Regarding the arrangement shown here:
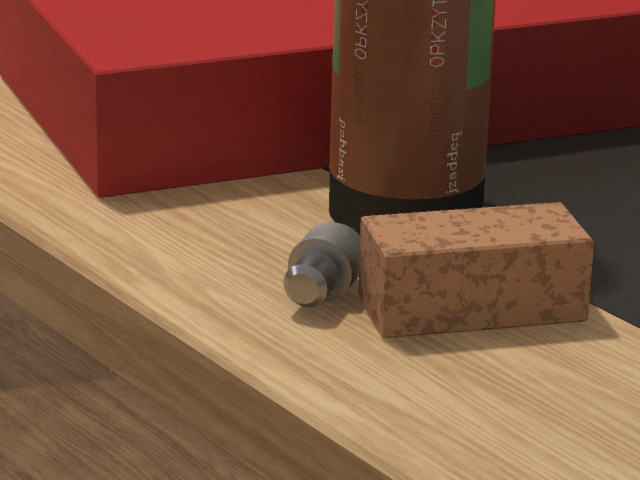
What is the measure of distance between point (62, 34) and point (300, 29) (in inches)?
3.14

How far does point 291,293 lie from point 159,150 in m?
0.10

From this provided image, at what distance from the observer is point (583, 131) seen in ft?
2.66

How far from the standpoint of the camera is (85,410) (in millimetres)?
2428

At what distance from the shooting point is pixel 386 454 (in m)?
0.60

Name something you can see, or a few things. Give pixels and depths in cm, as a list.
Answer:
- plug (323, 264): 66.7 cm

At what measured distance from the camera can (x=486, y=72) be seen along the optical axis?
0.71 metres

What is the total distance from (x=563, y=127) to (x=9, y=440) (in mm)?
1630

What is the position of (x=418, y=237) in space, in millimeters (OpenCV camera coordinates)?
(28, -1, 659)

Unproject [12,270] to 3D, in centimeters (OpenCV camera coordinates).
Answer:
(-9.9, 1.0, 73.6)

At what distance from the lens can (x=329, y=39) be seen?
764 millimetres

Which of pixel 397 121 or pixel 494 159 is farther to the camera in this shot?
pixel 494 159

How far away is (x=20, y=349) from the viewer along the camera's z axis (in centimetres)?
255.5

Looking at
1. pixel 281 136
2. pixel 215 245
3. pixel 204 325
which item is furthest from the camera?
pixel 281 136

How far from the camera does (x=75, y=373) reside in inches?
98.62

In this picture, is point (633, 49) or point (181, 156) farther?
point (633, 49)

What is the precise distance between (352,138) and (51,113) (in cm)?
12.6

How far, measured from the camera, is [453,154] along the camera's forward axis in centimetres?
71.2
